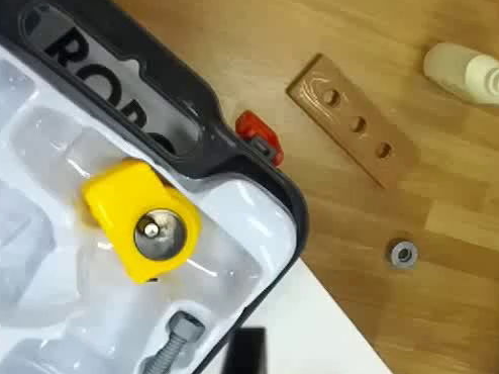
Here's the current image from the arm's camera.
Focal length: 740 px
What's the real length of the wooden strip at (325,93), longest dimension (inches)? Approx. 4.6 inches.
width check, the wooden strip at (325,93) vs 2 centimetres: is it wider Yes.
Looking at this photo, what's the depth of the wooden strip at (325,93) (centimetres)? Approx. 57.1 centimetres.
